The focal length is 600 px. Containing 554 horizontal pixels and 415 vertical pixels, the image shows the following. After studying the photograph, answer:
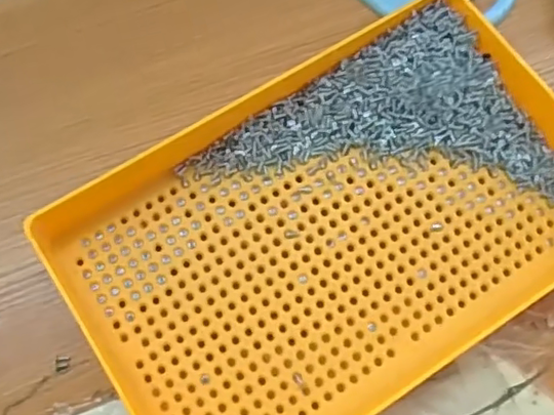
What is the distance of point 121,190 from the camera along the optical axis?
29.1cm

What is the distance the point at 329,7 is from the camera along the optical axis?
356 mm

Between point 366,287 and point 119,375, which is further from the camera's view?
point 366,287

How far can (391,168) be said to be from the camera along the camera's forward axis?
31.1 cm

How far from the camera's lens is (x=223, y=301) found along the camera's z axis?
10.94 inches

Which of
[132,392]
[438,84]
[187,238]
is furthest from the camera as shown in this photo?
[438,84]

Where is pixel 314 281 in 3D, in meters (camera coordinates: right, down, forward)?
(0.017, 0.035, 0.286)

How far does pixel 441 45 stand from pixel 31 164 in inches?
8.70

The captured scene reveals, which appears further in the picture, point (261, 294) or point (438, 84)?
point (438, 84)

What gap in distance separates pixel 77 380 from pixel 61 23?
7.85 inches

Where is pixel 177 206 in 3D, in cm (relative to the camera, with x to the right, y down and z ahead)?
(-4.9, 0.0, 29.1)

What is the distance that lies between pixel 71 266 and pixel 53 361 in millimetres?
45

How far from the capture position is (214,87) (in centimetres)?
33.4

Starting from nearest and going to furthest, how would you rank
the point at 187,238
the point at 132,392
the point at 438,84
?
the point at 132,392 → the point at 187,238 → the point at 438,84

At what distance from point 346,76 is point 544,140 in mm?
102

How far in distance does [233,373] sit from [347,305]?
0.061 m

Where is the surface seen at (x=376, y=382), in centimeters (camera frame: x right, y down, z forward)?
(4.3, 7.8, 27.6)

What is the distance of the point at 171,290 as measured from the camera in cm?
27.7

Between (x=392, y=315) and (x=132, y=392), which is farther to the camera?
(x=392, y=315)

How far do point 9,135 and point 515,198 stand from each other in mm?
263

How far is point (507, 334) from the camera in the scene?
0.305m

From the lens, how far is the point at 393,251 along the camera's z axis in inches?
11.70

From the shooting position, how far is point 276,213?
295 mm
